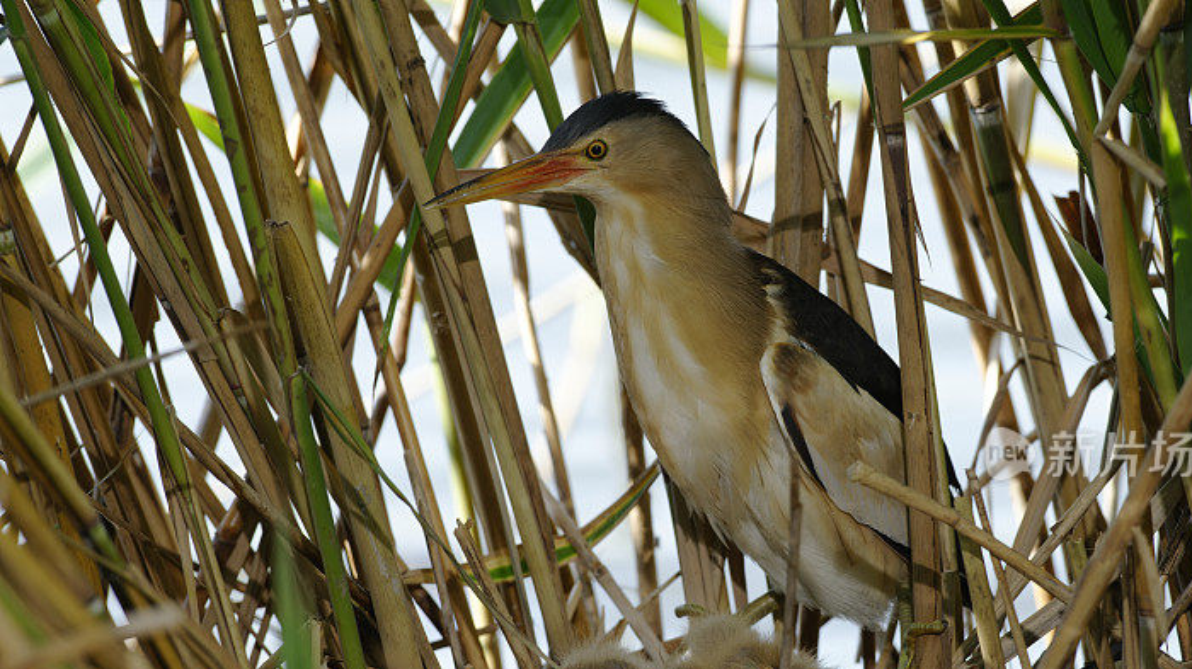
camera to pixel 733,496 distance pls
A rough figure will do. Don't use digits.
seventy centimetres
What's the camera's distance to the broken reed stem near 785,663? A rough figure will do. Don't use digits.
fifty-two centimetres
Find the distance between the adult bittern near 731,358 and the broken reed stem near 785,663. A rough figure will do. Don't use digits.
twenty centimetres
How far back from the lens is the adult bittern near 731,358? A rough figure will do. Don't use digits.
seventy centimetres
So is pixel 615,196 further from the camera than 50 centimetres, would you say? Answer yes or no.
yes
